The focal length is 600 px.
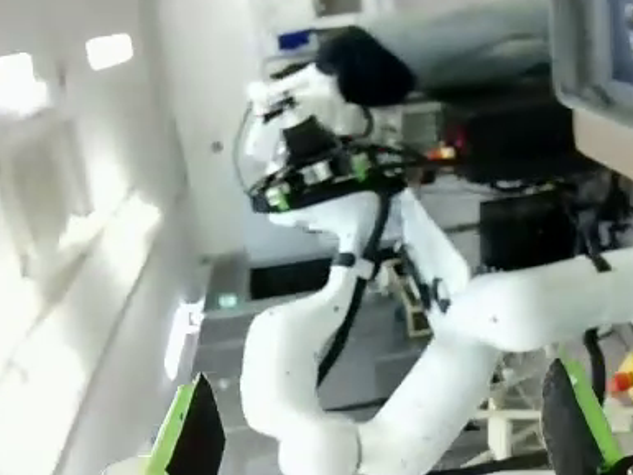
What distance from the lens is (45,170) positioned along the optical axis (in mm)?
2778

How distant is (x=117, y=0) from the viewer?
4.189 m

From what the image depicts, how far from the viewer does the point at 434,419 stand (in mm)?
783

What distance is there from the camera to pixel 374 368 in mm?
4461

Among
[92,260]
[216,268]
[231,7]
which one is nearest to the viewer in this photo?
[92,260]

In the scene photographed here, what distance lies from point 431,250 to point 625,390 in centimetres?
167.3

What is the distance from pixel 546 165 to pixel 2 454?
2.240 m

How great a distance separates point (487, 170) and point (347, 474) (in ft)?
4.528

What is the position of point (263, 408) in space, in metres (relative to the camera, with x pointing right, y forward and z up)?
(-0.073, 0.795, -0.232)

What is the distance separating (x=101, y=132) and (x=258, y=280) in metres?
2.266

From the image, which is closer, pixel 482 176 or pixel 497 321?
pixel 497 321

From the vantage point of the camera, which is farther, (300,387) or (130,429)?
(130,429)

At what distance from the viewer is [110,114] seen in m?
3.830

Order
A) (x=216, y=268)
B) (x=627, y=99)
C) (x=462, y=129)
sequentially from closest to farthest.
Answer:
(x=627, y=99)
(x=462, y=129)
(x=216, y=268)

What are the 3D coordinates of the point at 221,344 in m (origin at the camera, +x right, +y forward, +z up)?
(-0.782, 4.834, -0.871)

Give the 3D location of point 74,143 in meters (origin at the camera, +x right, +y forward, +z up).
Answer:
(-1.370, 3.198, 0.523)

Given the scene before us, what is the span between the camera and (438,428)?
2.569ft

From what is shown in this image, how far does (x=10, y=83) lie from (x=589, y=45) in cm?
253.9

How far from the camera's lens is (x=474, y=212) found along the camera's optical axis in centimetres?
302.1

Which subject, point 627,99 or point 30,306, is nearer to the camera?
point 627,99

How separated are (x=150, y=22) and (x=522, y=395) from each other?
4370 mm

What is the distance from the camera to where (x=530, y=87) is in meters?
2.066

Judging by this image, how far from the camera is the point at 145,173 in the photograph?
440.6cm
